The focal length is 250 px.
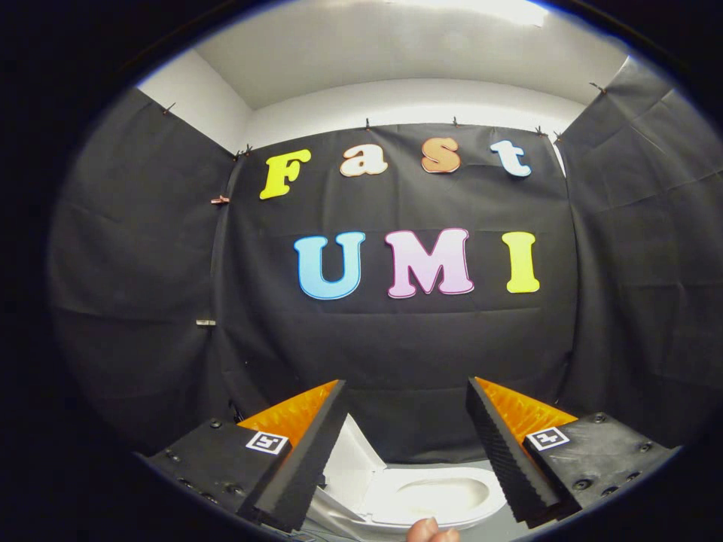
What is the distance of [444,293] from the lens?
3.121 feet

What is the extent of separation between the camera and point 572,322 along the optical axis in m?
0.813

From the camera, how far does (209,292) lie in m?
1.110

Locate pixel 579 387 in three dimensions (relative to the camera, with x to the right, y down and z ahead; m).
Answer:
(0.988, 0.635, 0.683)

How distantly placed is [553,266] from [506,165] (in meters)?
0.646

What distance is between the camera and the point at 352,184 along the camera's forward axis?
45.30 inches

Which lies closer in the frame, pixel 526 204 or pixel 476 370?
pixel 476 370

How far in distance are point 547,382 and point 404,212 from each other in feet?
3.789

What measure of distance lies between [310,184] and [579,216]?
1.380 meters

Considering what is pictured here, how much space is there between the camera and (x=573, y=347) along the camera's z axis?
0.790 meters

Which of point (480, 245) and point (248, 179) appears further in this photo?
point (248, 179)

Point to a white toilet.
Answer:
(439,497)

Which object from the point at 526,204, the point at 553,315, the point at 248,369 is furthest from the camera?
the point at 248,369

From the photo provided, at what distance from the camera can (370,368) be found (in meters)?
0.940

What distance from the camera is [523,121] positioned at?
103.1 cm

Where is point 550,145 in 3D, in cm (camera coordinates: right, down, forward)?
(104.9, -88.8, 94.4)

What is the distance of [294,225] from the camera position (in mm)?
1159

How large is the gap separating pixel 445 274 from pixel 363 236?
40.0 cm
